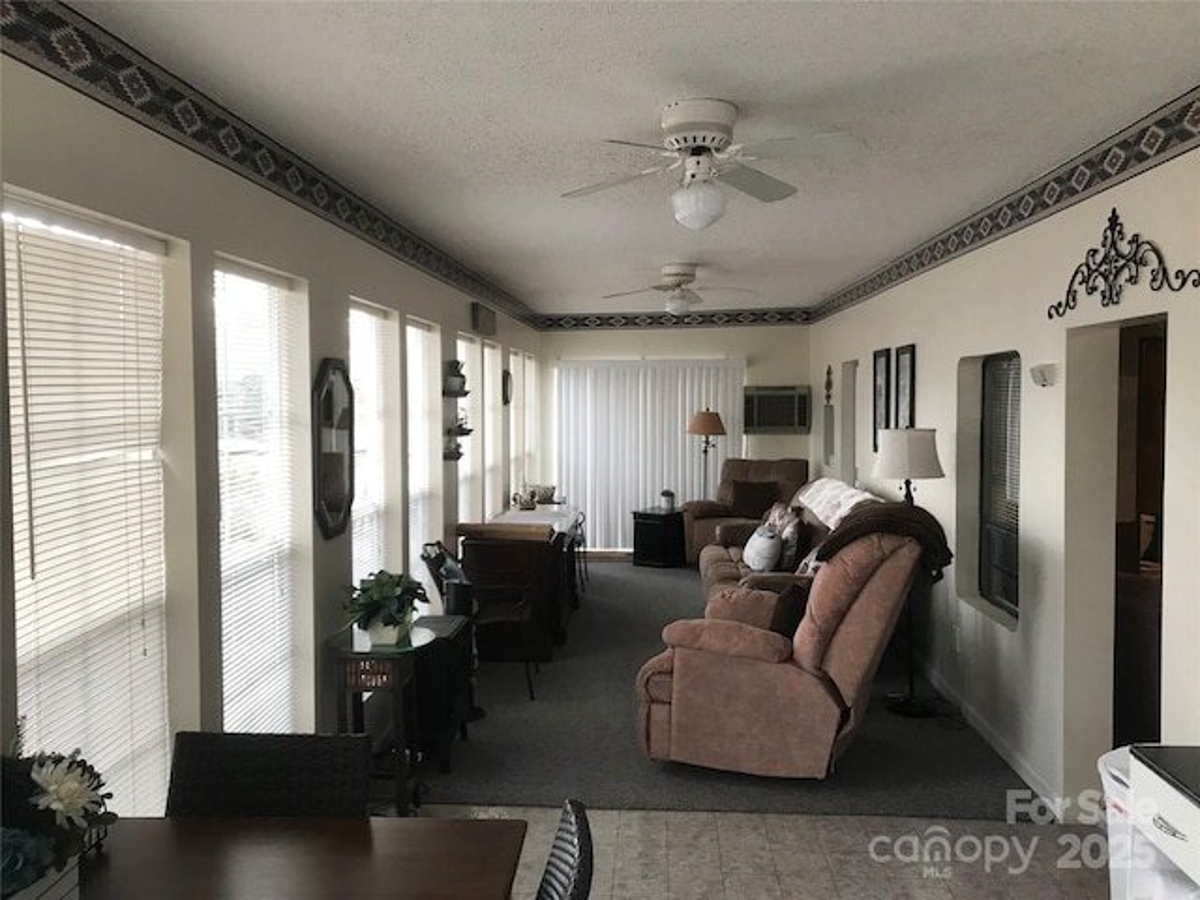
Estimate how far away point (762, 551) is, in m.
5.834
